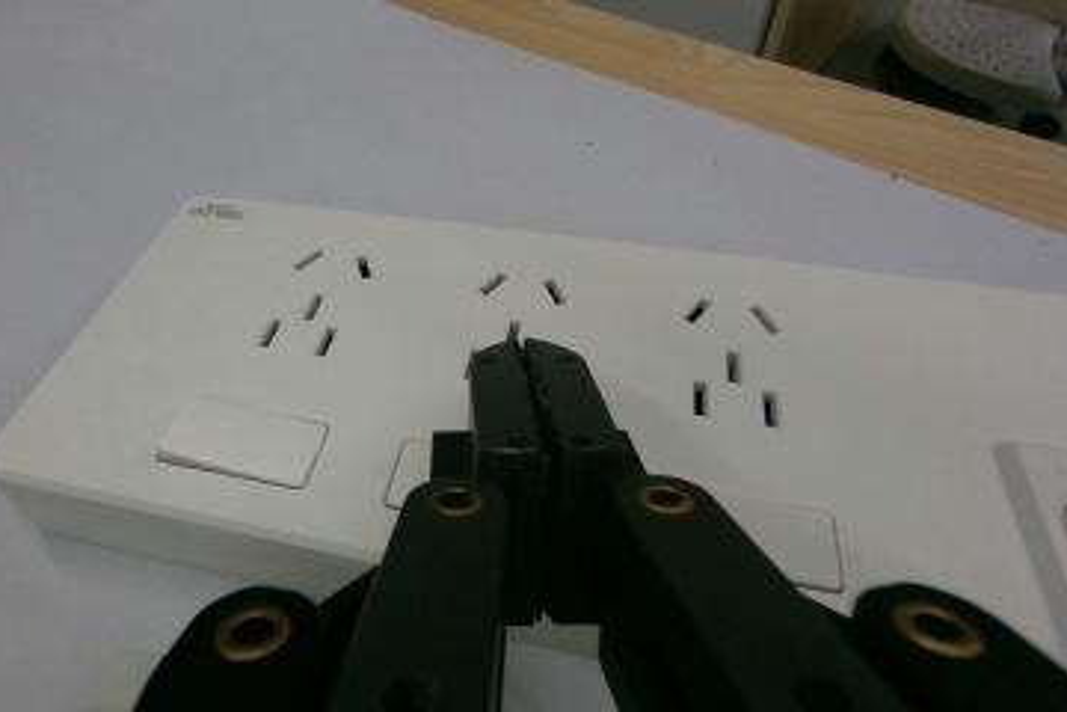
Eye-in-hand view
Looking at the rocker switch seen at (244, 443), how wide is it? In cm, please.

1.3 centimetres

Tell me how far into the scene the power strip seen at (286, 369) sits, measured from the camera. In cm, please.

12.9 centimetres

